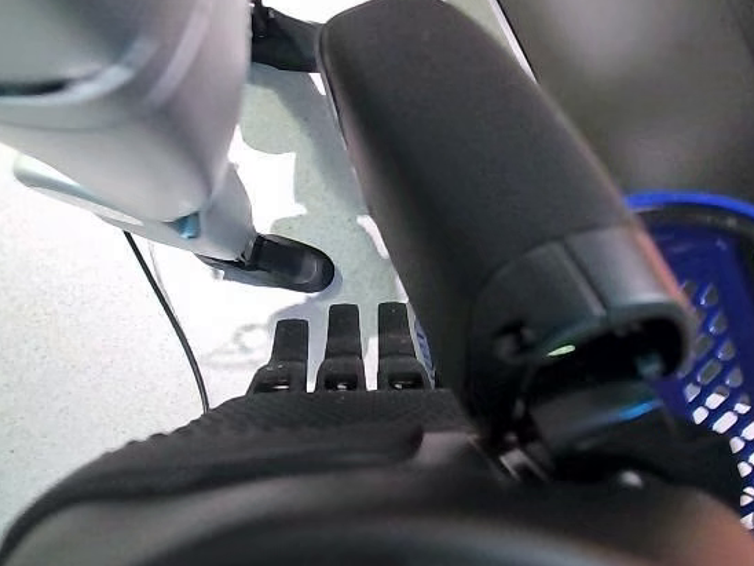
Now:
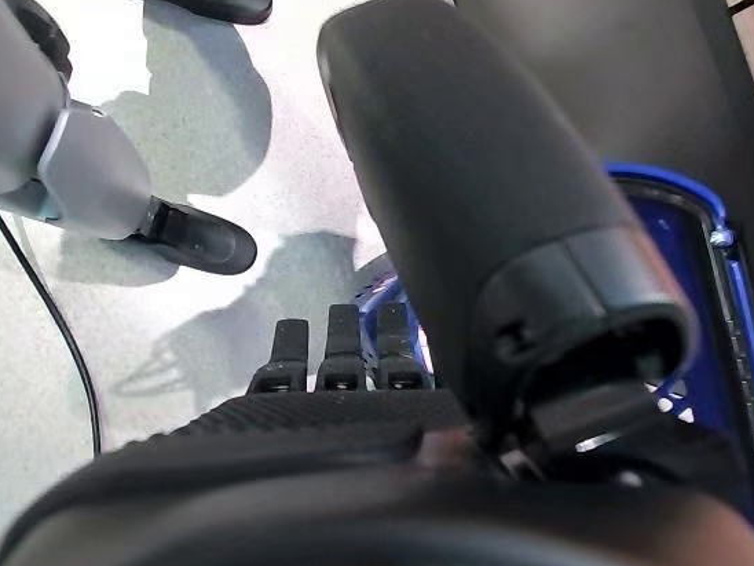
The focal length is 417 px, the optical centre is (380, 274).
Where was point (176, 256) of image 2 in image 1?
[270, 279]
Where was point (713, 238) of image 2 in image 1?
out of view
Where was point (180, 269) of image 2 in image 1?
[273, 290]
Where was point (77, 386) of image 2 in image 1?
[193, 388]
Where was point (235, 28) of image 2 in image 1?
[311, 76]
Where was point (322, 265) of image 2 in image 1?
[390, 282]
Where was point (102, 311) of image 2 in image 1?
[211, 326]
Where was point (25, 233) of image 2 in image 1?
[151, 262]
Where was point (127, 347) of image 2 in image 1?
[231, 356]
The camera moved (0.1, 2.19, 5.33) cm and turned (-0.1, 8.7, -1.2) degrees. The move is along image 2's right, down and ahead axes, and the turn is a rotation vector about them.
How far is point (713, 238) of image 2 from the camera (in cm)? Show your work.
In image 1: out of view, so can't triangulate
Depth by eye ≈ 33.5 cm
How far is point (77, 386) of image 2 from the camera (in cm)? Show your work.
In image 1: (193, 388)
Lens distortion: small
Corrected for the turn = (193, 388) rotated by (0.1, -8.7, 1.2) degrees = (108, 392)
Disparity in x = 108 - 77 = 31 px
Pixels from centre = 108 - 380 = -272 px
Depth = (focal length × move right - pixels from centre × move ahead) / disparity = (417 × 0.1 - (-272) × 5.33) / 31 = (41.7 - (-1449.76)) / 31 = 1491.46 / 31 = 48.1 cm
